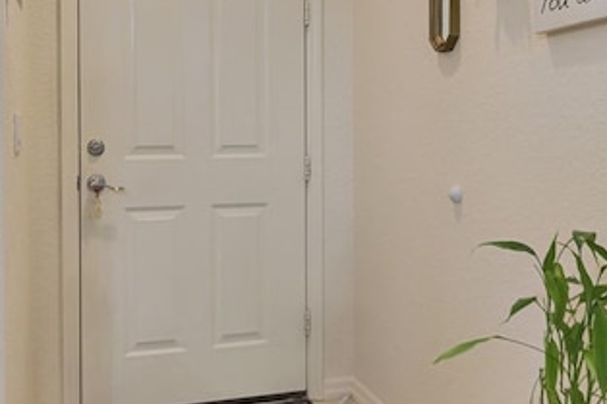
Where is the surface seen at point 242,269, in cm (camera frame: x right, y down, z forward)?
(-24, 26, 267)

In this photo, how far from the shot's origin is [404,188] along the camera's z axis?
7.63ft

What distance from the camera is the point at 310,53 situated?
265cm

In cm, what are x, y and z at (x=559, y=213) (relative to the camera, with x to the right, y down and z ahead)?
(60, 2, 161)

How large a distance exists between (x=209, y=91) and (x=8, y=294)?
1172 millimetres

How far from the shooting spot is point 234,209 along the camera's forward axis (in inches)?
104

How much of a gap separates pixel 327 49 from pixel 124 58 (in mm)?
807

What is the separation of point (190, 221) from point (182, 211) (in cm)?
5

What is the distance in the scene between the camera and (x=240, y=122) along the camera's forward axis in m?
2.60

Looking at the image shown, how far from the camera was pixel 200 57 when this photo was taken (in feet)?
8.24

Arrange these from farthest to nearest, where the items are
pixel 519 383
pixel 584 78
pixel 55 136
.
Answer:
pixel 55 136
pixel 519 383
pixel 584 78

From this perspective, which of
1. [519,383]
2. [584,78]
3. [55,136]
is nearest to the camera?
[584,78]

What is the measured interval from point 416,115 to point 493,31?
0.46m

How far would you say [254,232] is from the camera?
105 inches

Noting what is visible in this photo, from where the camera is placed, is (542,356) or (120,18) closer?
(542,356)

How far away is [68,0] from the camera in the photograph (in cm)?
232

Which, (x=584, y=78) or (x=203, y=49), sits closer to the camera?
(x=584, y=78)

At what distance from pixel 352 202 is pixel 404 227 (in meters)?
0.47

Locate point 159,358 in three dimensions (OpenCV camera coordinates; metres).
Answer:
(-0.55, 0.59, 2.60)

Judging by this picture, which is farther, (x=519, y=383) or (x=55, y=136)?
(x=55, y=136)

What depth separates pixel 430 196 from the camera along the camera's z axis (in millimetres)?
2161

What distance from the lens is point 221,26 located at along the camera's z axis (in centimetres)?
252

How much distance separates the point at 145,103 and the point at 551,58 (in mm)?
1467
